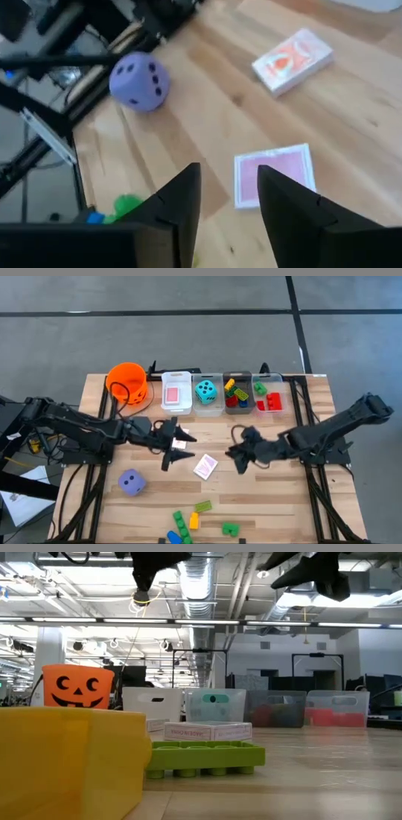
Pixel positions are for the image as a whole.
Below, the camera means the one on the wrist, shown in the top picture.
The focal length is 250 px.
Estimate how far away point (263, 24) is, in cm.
43.2
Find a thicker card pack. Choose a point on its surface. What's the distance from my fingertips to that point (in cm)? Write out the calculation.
Where the fingertips would meet: at (229, 173), depth ≈ 10.9 cm
Thicker card pack: at (292, 59), depth ≈ 34.3 cm
Forward = object depth − fingertip depth = 34.3 − 10.9 = 23.4 cm
Right of the fingertips ≈ 10.9 cm
Down from the fingertips ≈ -11.7 cm
Distance = √(forward² + right² + down²) = √(23.4² + 10.9² + (-11.7)²) = 28.3 cm
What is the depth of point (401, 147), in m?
0.251
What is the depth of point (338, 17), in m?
0.358
